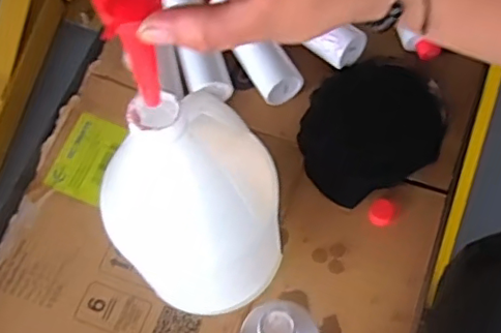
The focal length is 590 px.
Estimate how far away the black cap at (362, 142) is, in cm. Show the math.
Endpoints: (304, 169), (440, 97)
True span ≈ 17.7 cm
Apparent span = √((440 − 304)² + (169 − 97)²) = 154 px
Depth = focal length × true span ÷ apparent span = 590 × 17.7 ÷ 154 = 67.8 cm
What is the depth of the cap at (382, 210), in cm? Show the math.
Endpoints: (382, 198), (382, 226)
True span ≈ 3.1 cm
Apparent span = 226 − 198 = 28 px
Depth = focal length × true span ÷ apparent span = 590 × 3.1 ÷ 28 = 65.3 cm
